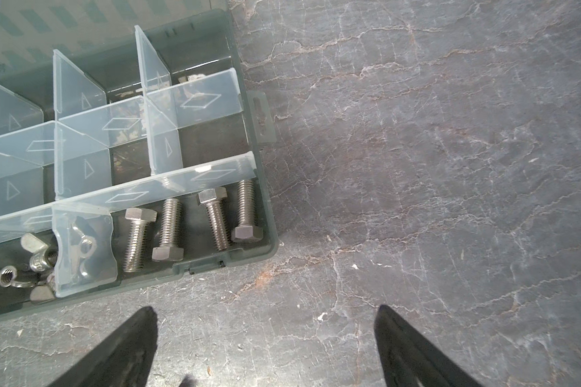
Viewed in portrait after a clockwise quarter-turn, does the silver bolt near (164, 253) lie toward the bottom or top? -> Top.
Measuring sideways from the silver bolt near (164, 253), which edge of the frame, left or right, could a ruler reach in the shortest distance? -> Left.
